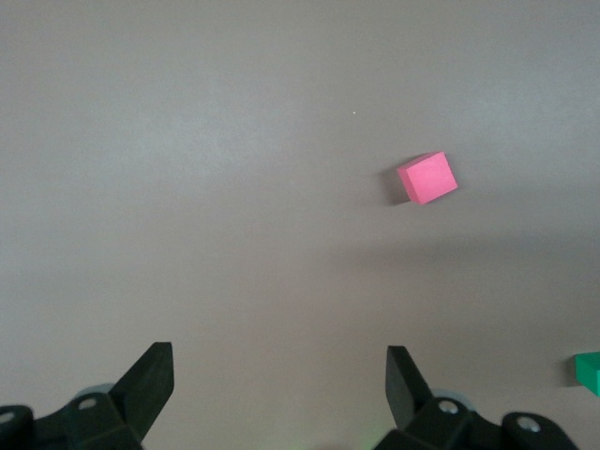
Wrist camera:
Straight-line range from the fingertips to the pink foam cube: 441 mm.
